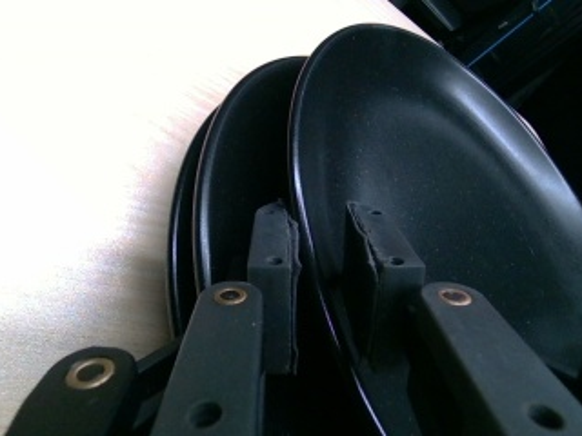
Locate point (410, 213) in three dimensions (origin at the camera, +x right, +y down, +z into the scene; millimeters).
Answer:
(54, -2, 181)

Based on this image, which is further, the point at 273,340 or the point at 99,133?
the point at 99,133

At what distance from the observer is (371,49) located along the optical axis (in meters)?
0.19

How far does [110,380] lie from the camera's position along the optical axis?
5.5 centimetres

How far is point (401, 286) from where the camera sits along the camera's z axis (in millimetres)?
75

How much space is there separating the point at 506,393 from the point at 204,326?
4.3 cm

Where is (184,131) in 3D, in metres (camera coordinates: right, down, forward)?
(-0.041, -0.033, 0.151)

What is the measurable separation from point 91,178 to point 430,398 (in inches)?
4.22

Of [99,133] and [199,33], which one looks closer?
[99,133]

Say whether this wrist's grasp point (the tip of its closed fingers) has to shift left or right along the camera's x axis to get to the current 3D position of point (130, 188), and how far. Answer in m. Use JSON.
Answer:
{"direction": "left", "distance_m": 0.059}

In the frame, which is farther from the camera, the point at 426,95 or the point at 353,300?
the point at 426,95

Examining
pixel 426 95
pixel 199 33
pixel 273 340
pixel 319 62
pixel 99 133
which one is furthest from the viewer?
pixel 426 95

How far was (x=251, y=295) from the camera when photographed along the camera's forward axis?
7.1 cm

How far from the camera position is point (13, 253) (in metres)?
0.10

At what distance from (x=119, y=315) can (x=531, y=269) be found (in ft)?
0.65

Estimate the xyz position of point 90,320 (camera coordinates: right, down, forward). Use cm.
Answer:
(-5.1, 2.6, 9.9)

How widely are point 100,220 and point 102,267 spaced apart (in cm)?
1.5

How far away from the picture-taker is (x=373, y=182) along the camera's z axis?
0.17 m

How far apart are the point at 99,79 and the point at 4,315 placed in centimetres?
8.7

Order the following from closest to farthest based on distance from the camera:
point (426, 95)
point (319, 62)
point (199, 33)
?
point (319, 62)
point (199, 33)
point (426, 95)

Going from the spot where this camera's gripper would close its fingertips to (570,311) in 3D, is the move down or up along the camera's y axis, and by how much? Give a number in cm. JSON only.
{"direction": "down", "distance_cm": 3.9}

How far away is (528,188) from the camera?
0.23 m

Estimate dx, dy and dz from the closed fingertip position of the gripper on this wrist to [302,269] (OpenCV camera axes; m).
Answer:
(-0.005, 0.005, -0.020)

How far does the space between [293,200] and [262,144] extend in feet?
0.11

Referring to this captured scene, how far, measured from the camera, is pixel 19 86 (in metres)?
0.12

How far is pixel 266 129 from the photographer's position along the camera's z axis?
0.13 meters

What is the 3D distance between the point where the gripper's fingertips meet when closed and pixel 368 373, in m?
0.04
